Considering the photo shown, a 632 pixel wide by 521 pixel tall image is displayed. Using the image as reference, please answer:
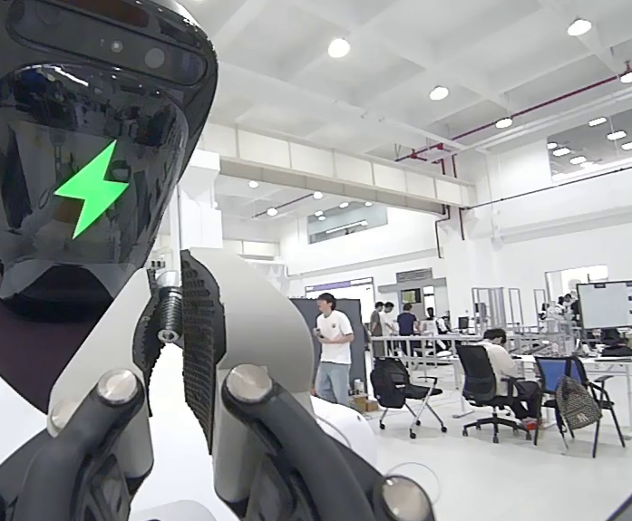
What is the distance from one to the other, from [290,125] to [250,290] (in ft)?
20.362

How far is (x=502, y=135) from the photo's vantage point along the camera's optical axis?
7064 mm

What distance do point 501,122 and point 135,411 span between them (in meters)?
7.488

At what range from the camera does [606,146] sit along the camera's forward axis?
679.1 centimetres

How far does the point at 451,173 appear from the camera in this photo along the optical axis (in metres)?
7.680

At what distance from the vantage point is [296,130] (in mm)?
6174

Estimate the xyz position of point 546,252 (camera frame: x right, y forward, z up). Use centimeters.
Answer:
(320.4, 702.8, 10.4)

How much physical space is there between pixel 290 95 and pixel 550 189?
417.3cm

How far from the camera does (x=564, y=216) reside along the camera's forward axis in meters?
6.925

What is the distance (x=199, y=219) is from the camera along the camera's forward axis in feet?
16.897

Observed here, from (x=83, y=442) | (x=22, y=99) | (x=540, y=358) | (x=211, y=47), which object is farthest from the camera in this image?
(x=540, y=358)

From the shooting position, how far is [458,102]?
242.59 inches

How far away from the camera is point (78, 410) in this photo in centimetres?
7.4

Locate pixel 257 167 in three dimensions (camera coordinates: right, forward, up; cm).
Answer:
(-80.8, 569.7, 120.9)

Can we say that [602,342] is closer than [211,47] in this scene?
No

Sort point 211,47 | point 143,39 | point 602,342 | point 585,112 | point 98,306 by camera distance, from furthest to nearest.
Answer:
point 585,112, point 602,342, point 98,306, point 211,47, point 143,39

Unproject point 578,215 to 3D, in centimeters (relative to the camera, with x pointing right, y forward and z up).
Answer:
(351.8, 682.2, 61.2)

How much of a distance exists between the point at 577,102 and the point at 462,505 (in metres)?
5.654

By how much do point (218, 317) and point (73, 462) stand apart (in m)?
0.044

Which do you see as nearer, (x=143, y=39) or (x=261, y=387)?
(x=261, y=387)

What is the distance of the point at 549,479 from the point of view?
3.319 metres

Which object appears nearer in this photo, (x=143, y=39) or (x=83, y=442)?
(x=83, y=442)

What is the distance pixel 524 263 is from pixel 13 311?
7.601m
